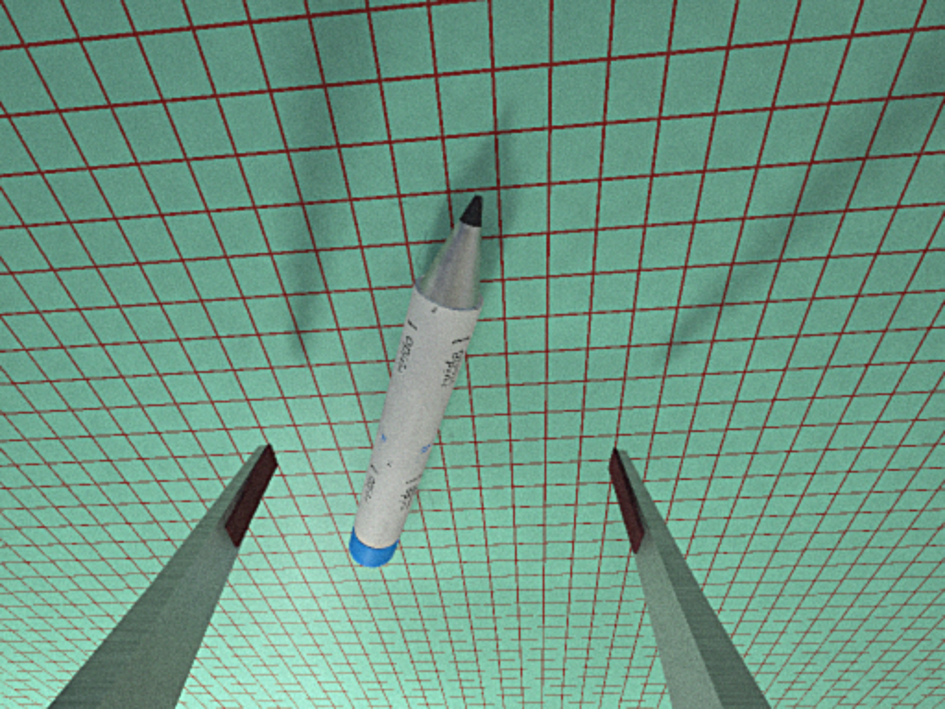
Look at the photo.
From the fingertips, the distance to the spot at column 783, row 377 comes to 10.2 cm.
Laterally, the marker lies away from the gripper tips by 0.5 cm to the left.
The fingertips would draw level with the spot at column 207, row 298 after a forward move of 1.6 cm.
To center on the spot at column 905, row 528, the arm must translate right.
